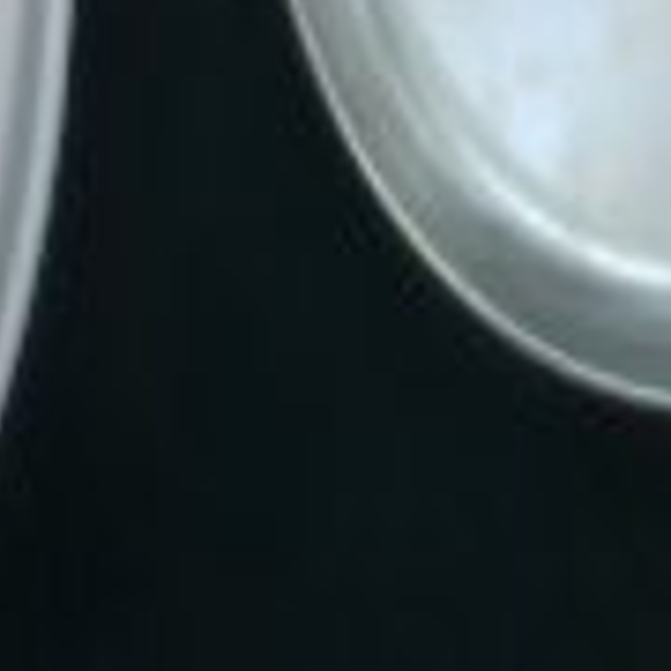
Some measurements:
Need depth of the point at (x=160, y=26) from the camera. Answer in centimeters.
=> 32.7 centimeters
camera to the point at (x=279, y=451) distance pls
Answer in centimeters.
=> 32.4 centimeters
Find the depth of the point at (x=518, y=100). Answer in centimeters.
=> 32.3 centimeters
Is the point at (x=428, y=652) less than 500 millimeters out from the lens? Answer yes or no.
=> Yes
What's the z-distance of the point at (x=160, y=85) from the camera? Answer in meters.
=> 0.327 meters
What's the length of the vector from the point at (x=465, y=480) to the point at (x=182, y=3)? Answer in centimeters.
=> 7.6 centimeters
